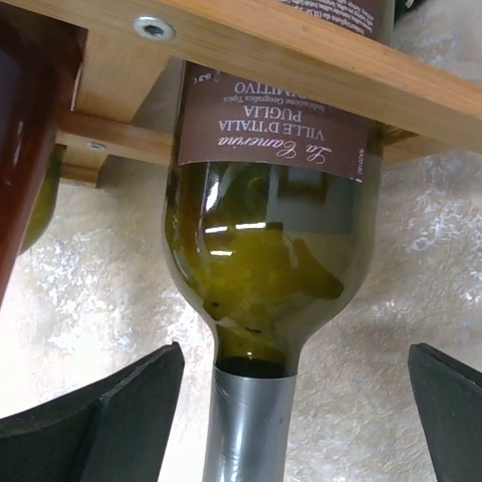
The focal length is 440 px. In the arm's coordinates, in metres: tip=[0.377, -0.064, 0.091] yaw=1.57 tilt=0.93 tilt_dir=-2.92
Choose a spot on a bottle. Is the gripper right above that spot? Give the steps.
Bottle: pixel (274, 175)
Where the gripper would land: (295, 353)
Offset right in the picture ≈ 0.004 m
Offset up in the picture ≈ 0.051 m
Picture right, in the arm's axes = (cos(yaw), sin(yaw)) = (cos(1.57), sin(1.57)) = (0.001, 1.000)
Picture up, in the arm's axes = (-sin(yaw), cos(yaw)) = (-1.000, 0.001)
Move = offset right · picture right + offset up · picture up = 0.004 · (0.001, 1.000) + 0.051 · (-1.000, 0.001) = (-0.051, 0.004) m
Target = tip + move = (0.377, -0.064) + (-0.051, 0.004) = (0.326, -0.060) m
Length of the move = √((-0.051)² + 0.004²) = 0.051 m
Lined up (within 0.02 m)? 0.051 ≥ 0.02, so no
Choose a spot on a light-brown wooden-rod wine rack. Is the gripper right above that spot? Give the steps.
Light-brown wooden-rod wine rack: pixel (260, 40)
Where the gripper would land: (295, 353)
Offset right in the picture ≈ 0.014 m, after correcting for the viewing angle (in raw pixels, the point is left of the landing spot)
Offset up in the picture ≈ 0.065 m
Picture right, in the arm's axes = (cos(yaw), sin(yaw)) = (cos(1.57), sin(1.57)) = (0.001, 1.000)
Picture up, in the arm's axes = (-sin(yaw), cos(yaw)) = (-1.000, 0.001)
Move = offset right · picture right + offset up · picture up = 0.014 · (0.001, 1.000) + 0.065 · (-1.000, 0.001) = (-0.065, 0.014) m
Target = tip + move = (0.377, -0.064) + (-0.065, 0.014) = (0.312, -0.050) m
Length of the move = √((-0.065)² + 0.014²) = 0.066 m
Lined up (within 0.02 m)? 0.066 ≥ 0.02, so no
